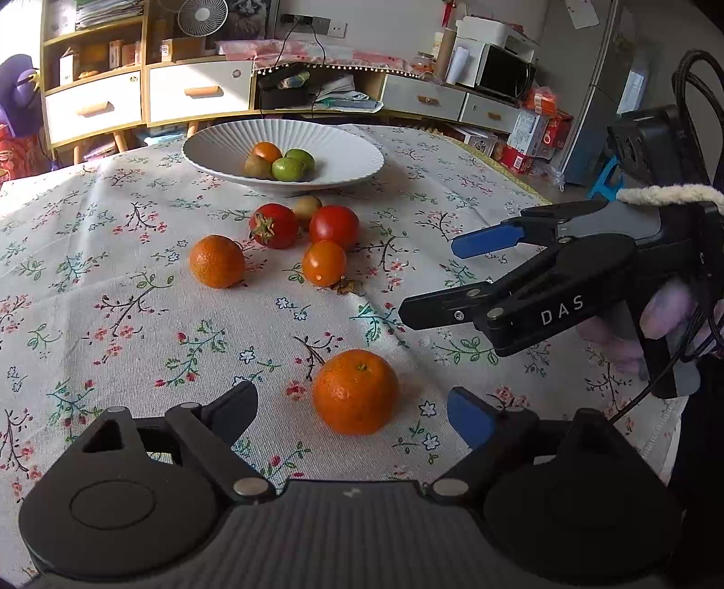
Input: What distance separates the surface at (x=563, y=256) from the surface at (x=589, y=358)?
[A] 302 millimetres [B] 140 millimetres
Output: [B] 140 millimetres
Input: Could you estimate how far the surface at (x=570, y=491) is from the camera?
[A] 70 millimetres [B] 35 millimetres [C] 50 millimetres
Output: [C] 50 millimetres
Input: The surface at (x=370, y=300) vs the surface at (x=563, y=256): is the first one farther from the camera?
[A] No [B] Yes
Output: [B] Yes
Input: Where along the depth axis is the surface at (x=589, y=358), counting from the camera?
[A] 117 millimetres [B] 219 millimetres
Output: [B] 219 millimetres
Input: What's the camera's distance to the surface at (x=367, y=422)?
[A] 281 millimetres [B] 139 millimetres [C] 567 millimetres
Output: [B] 139 millimetres
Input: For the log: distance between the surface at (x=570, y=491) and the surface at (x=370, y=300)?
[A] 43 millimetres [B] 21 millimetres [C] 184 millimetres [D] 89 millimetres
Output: [C] 184 millimetres
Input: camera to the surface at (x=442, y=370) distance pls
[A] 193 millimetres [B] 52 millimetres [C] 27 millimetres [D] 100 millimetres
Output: [A] 193 millimetres
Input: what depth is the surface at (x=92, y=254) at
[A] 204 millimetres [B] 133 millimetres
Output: [A] 204 millimetres
